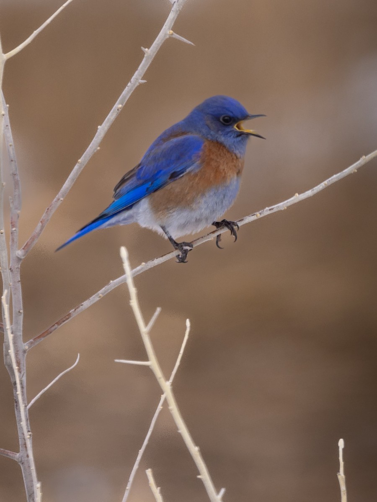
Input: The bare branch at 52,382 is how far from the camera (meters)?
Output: 0.485 meters.
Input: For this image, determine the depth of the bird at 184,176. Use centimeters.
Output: 60.4 centimeters.
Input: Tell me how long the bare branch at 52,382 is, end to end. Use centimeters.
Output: 3.8 centimeters.
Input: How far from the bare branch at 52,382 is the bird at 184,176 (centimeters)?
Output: 18.4 centimeters.
